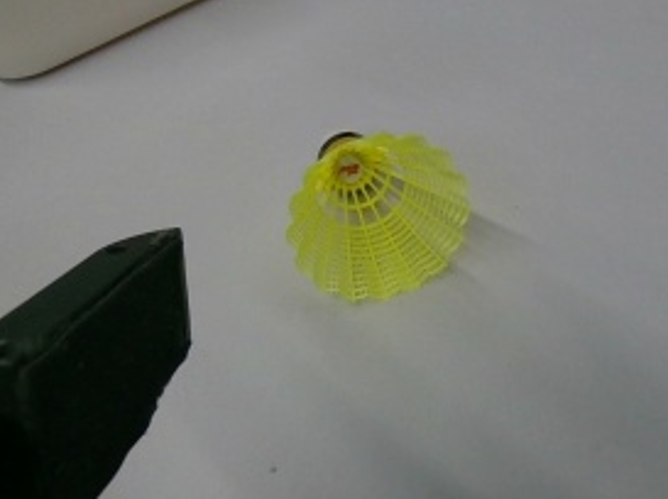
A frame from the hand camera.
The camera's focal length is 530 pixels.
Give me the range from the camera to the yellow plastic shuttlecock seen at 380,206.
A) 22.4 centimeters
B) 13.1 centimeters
A
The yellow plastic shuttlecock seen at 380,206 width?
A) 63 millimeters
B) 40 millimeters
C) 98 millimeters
A
